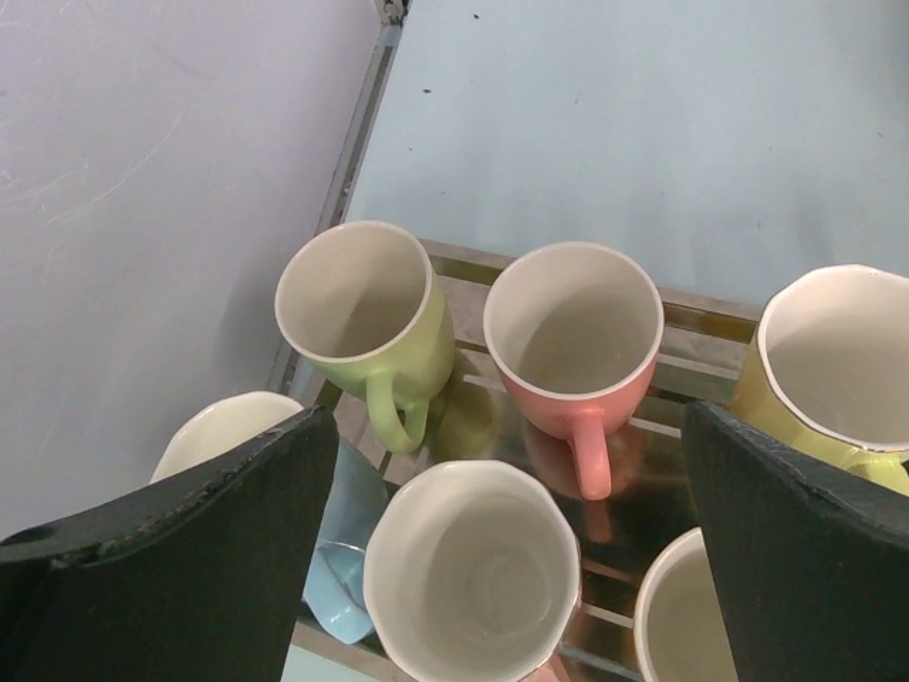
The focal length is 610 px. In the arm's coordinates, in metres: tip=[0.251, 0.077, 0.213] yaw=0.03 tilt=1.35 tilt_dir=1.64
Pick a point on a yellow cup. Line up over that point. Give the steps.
Yellow cup: at (857, 390)
Where the gripper would land: (546, 502)
Gap right in the picture: about 0.149 m
Gap up in the picture: about 0.064 m
Picture right, in the arm's axes = (cos(yaw), sin(yaw)) = (cos(0.03), sin(0.03)) = (1.000, 0.030)
Picture up, in the arm's axes = (-sin(yaw), cos(yaw)) = (-0.030, 1.000)
Move = gap right * picture right + gap up * picture up = 0.149 * (1.000, 0.030) + 0.064 * (-0.030, 1.000) = (0.147, 0.068) m
Target = tip + move = (0.251, 0.077) + (0.147, 0.068) = (0.398, 0.145) m
Length of the move = sqrt(0.147^2 + 0.068^2) = 0.162 m
Lined up before moving (within 0.02 m)? 0.162 >= 0.02, so no
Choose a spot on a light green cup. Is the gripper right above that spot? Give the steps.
Light green cup: at (360, 297)
Where the gripper would land: (546, 502)
Gap right in the picture: about -0.112 m
Gap up in the picture: about 0.135 m
Picture right, in the arm's axes = (cos(yaw), sin(yaw)) = (cos(0.03), sin(0.03)) = (1.000, 0.030)
Picture up, in the arm's axes = (-sin(yaw), cos(yaw)) = (-0.030, 1.000)
Move = gap right * picture right + gap up * picture up = -0.112 * (1.000, 0.030) + 0.135 * (-0.030, 1.000) = (-0.116, 0.132) m
Target = tip + move = (0.251, 0.077) + (-0.116, 0.132) = (0.135, 0.209) m
Length of the move = sqrt((-0.116)^2 + 0.132^2) = 0.176 m
Lined up (within 0.02 m)? 0.176 >= 0.02, so no
